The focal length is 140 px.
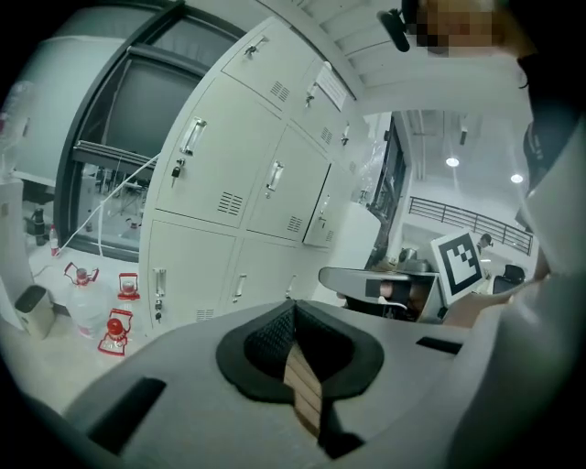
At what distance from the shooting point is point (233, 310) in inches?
20.95

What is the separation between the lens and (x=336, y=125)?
0.593 meters

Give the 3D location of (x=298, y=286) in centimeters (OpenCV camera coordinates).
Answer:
(3.1, 31.4, 76.6)

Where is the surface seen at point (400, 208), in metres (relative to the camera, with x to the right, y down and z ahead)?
(4.238, -0.929, 4.580)

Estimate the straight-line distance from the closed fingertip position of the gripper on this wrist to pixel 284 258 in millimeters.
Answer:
530

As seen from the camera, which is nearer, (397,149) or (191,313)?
(191,313)

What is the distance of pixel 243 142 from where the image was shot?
0.377 meters

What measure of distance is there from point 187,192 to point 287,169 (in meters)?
0.354

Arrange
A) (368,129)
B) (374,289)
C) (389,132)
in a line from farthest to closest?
1. (389,132)
2. (368,129)
3. (374,289)

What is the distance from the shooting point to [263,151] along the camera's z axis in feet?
1.399

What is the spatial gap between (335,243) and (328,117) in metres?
0.723

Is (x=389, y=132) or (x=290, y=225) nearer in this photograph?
(x=290, y=225)

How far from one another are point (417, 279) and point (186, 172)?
51.3cm

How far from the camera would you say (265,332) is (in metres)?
0.062

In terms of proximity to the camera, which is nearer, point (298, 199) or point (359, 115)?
point (298, 199)

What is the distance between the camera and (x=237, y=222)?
448 mm

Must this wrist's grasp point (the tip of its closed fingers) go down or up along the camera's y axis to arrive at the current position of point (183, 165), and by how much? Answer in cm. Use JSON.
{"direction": "up", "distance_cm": 23.5}

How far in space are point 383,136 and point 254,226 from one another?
2883mm

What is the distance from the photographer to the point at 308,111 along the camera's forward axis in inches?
18.58

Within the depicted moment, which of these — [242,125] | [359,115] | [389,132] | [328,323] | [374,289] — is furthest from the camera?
[389,132]

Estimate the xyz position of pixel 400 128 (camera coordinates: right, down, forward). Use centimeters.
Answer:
(344.6, -330.5, 310.9)

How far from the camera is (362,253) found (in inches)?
41.00

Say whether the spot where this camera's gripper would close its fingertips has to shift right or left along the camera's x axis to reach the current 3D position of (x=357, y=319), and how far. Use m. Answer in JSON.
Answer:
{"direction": "right", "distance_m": 0.029}

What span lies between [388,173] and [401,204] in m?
2.256

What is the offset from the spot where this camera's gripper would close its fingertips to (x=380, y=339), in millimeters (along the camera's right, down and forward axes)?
(32, -5, -63)

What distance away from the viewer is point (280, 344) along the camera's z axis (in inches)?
2.86

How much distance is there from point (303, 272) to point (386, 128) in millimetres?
3103
